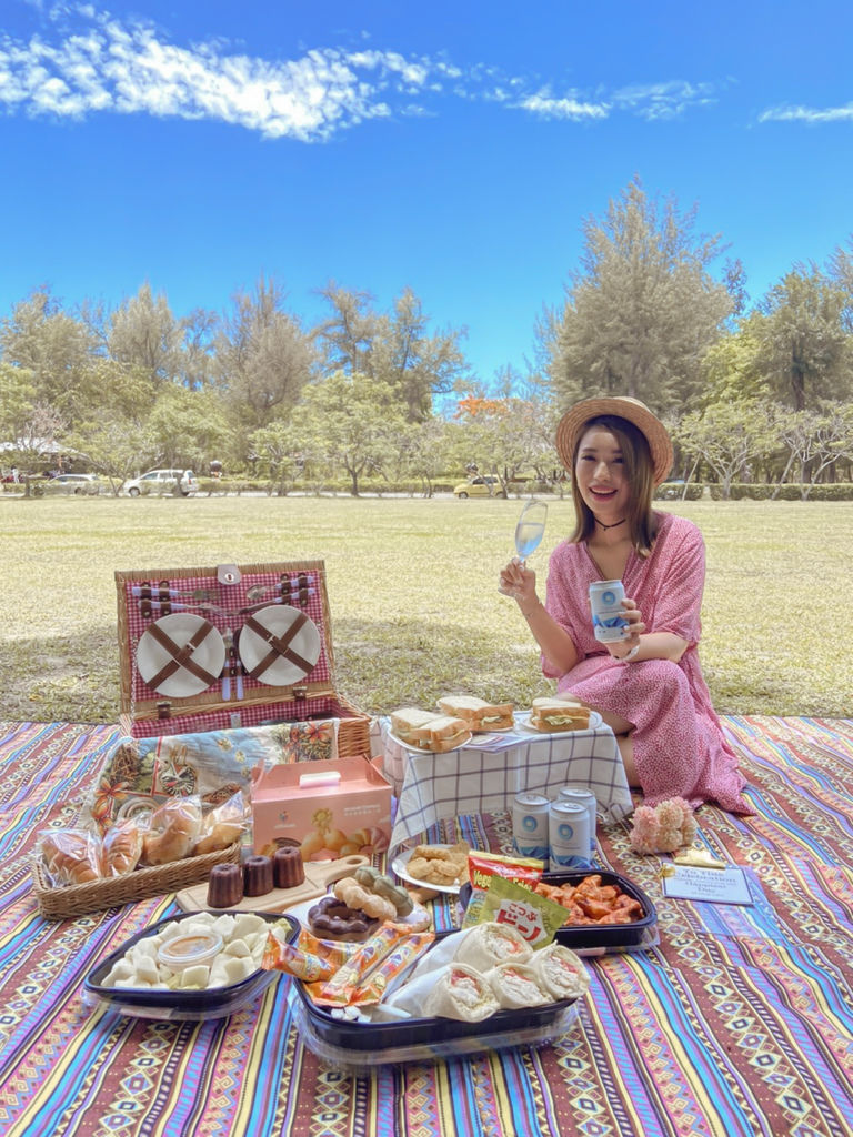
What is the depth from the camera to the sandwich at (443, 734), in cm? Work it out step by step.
Opposite edges: (414, 735), (472, 735)
Real span parallel to the image plane: about 16.7 cm
Span in pixels = 472 - 414 = 58 px
Focal length: about 820 px
Distance from the camera = focal length * real span / span in pixels = 820 * 16.7 / 58 = 236.1 cm
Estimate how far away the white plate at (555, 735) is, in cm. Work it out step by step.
Opposite edges: (514, 726), (607, 726)
Real span parallel to the image plane: about 28.7 cm
Span in pixels = 607 - 514 = 93 px
Distance from the camera = focal length * real span / span in pixels = 820 * 28.7 / 93 = 253.1 cm
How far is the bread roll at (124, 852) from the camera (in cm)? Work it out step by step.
Opposite edges: (123, 822), (122, 875)
Real span parallel to the image plane: about 14.4 cm
Span in pixels = sqrt((123 - 122)^2 + (875 - 822)^2) = 53 px
Distance from the camera = focal length * real span / span in pixels = 820 * 14.4 / 53 = 222.8 cm
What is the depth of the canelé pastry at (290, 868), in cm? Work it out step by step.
Opposite edges: (288, 847), (288, 889)
Real span parallel to the image plane: about 11.1 cm
Span in pixels = 889 - 847 = 42 px
Distance from the camera = focal length * real span / span in pixels = 820 * 11.1 / 42 = 216.7 cm
